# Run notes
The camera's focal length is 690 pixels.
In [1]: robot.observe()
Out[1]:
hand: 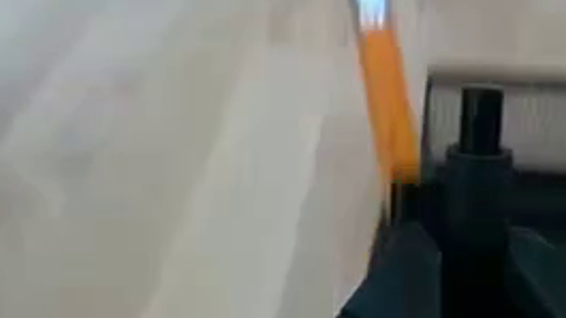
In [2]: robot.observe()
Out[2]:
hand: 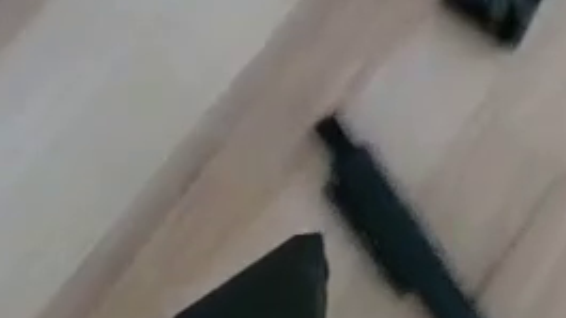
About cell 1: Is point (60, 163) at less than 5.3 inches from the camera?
No.
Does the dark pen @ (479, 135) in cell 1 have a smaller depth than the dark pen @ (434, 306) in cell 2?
Yes.
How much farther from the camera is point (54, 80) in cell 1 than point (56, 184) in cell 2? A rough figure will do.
8 inches.
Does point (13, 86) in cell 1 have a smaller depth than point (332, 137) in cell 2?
No.
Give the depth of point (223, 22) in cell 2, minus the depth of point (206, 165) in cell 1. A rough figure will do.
-6 inches.
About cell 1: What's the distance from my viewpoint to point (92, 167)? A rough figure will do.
About 12 inches.
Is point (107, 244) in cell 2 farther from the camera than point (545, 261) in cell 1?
Yes.
